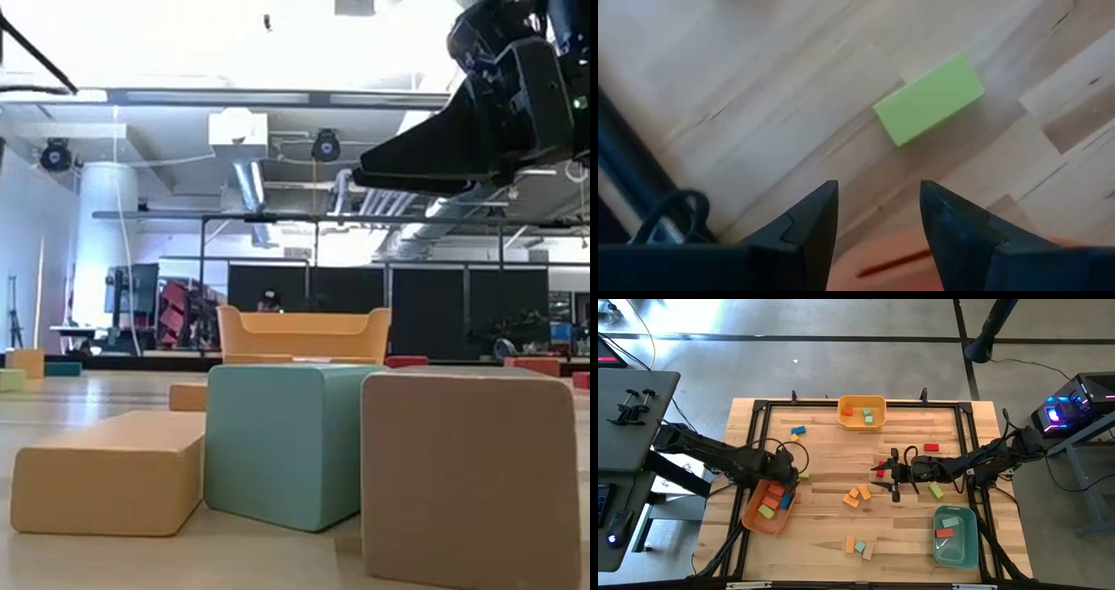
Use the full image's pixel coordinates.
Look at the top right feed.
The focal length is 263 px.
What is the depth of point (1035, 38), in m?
0.159
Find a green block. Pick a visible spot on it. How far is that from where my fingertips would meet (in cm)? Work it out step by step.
Where the fingertips would meet: at (882, 193), depth ≈ 11.0 cm
Green block: at (929, 98), depth ≈ 15.3 cm
Forward = object depth - fingertip depth = 15.3 - 11.0 = 4.3 cm
Right of the fingertips ≈ 3.2 cm
Down from the fingertips ≈ -4.8 cm
Straight-line distance = √(forward² + right² + down²) = √(4.3² + 3.2² + (-4.8)²) = 7.2 cm
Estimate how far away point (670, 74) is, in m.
0.186
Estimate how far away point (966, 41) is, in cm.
16.3
